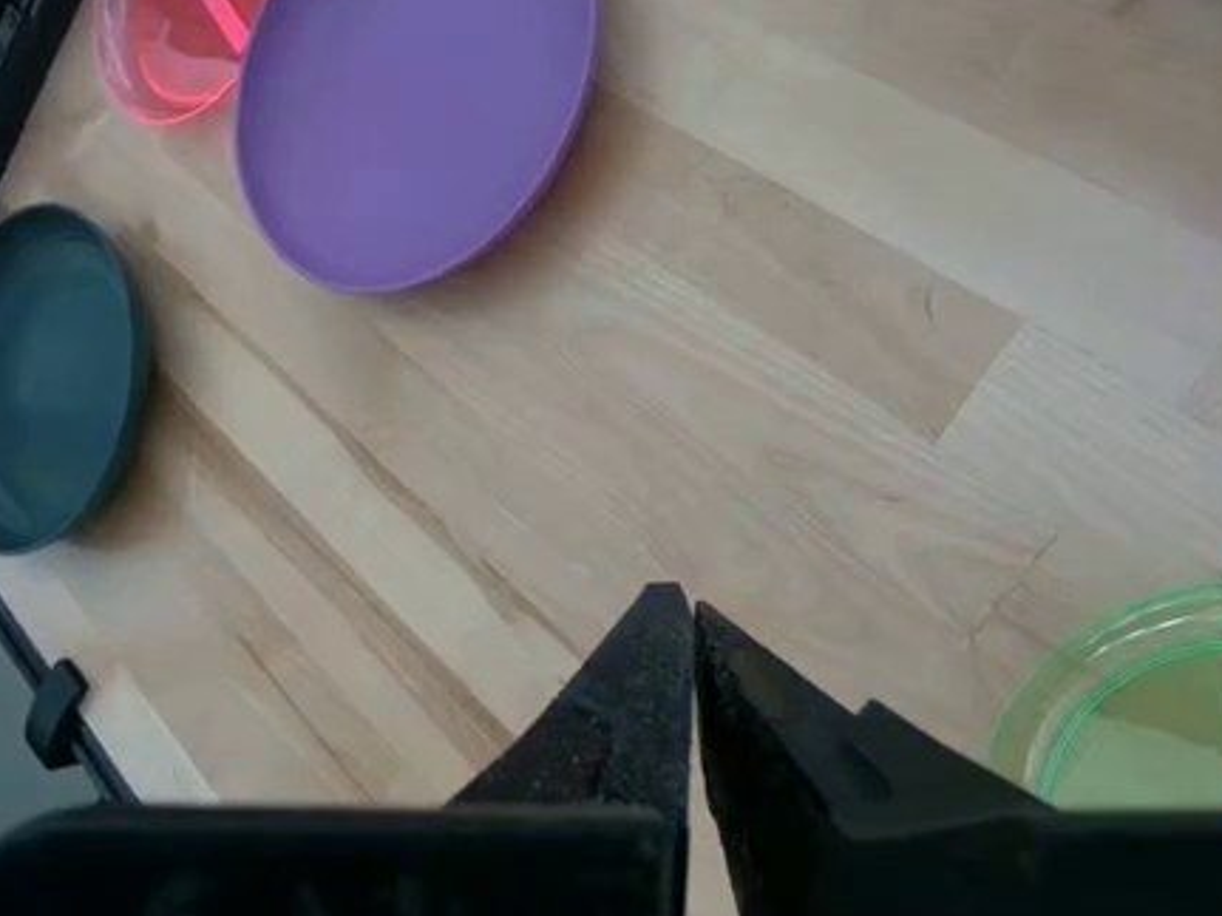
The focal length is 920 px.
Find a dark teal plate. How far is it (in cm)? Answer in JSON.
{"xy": [35, 364], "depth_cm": 53.0}
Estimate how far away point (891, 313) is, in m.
0.313
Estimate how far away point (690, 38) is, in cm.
35.7
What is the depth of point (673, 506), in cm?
34.5
